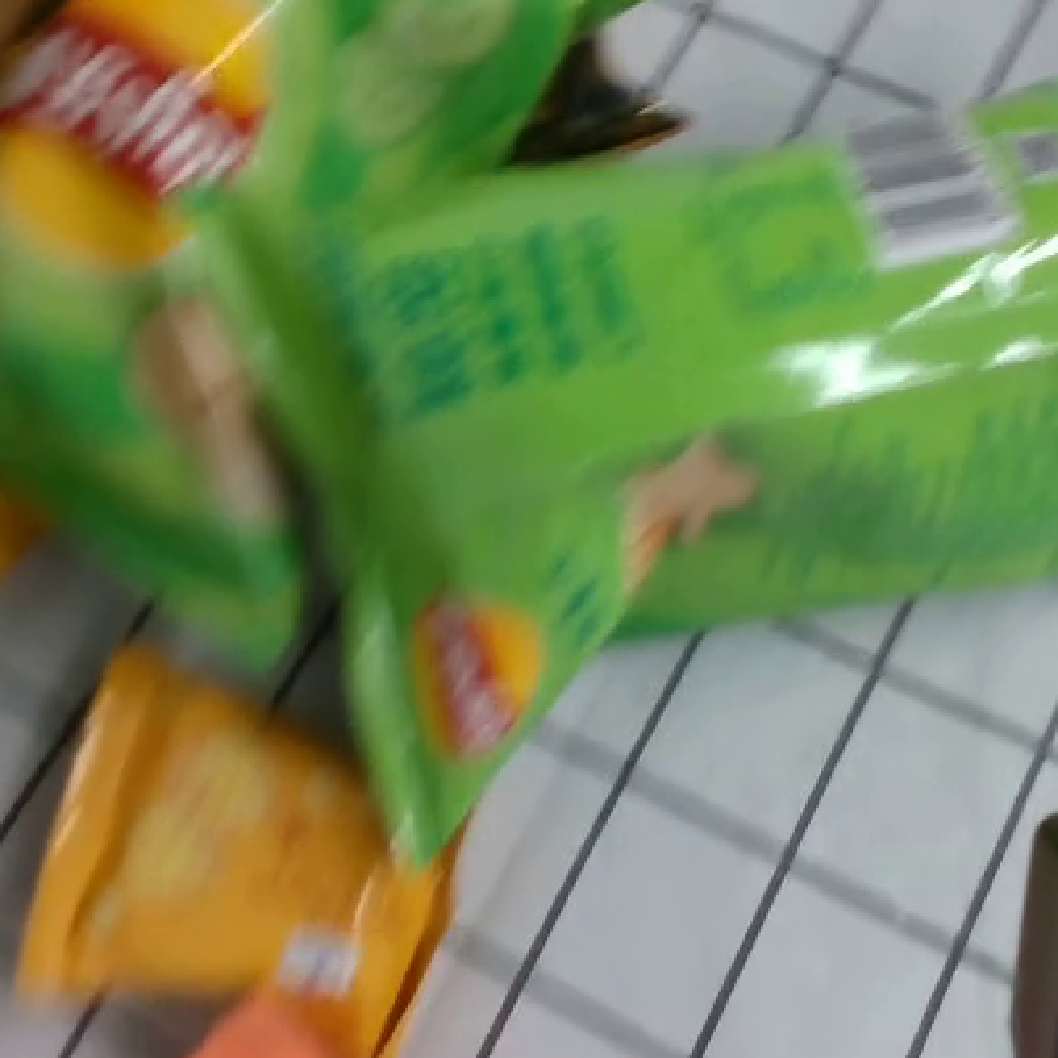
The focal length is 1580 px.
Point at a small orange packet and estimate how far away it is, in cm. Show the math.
Pixel: (225, 854)
Endpoints: (55, 812), (440, 940)
Span in the image = sqrt((440 - 55)^2 + (940 - 812)^2) = 406 px
Physical span ≈ 8.4 cm
Distance from the camera = focal length * physical span / span in the image = 1580 * 8.4 / 406 = 32.7 cm
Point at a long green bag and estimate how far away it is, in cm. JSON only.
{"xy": [748, 380], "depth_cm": 30.1}
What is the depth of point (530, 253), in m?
0.310
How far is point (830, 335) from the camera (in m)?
0.301
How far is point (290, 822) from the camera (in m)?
0.332
